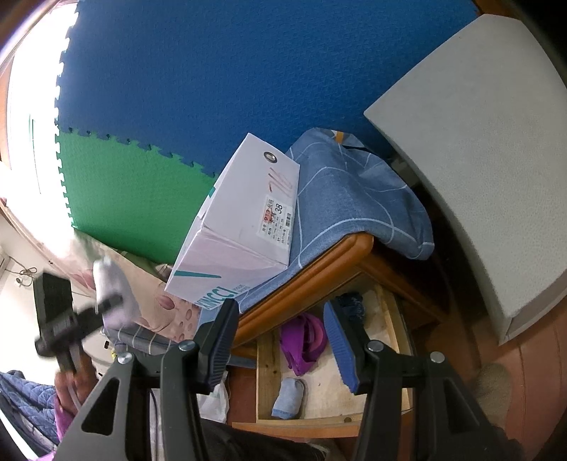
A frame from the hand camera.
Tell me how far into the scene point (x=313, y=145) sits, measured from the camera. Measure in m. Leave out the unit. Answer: 0.388
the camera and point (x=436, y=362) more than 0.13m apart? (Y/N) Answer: N
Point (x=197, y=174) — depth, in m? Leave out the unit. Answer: 0.620
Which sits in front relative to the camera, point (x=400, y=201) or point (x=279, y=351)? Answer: point (x=400, y=201)
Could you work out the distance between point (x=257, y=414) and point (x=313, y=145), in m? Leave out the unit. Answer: 0.599
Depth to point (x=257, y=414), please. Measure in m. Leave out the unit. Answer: 0.396
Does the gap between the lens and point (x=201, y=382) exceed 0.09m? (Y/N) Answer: N
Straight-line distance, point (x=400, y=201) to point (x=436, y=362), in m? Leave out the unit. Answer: 0.263
